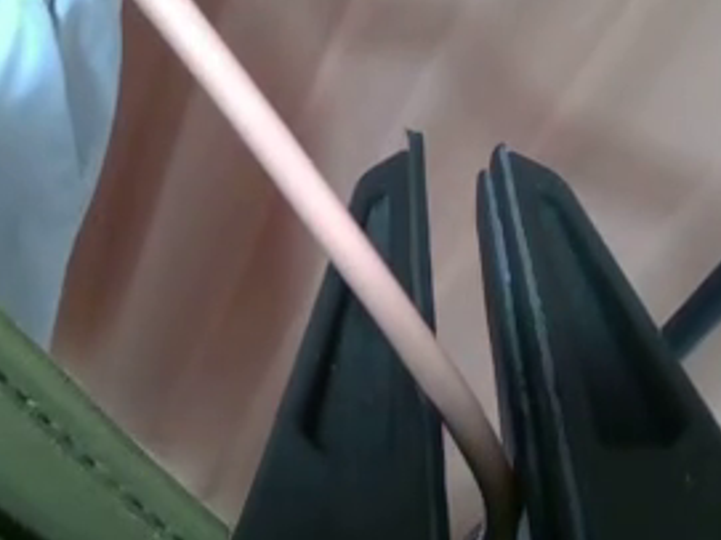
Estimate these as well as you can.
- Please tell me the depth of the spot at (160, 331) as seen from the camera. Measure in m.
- It's about 0.911 metres away.
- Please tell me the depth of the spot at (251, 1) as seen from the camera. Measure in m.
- It's about 0.651 metres away.
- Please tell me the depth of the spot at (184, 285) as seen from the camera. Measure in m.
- It's about 0.854 metres away.
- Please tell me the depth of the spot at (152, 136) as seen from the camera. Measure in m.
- It's about 0.759 metres away.
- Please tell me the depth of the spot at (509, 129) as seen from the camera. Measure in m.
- It's about 0.650 metres away.
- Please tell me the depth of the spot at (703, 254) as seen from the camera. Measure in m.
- It's about 0.667 metres away.
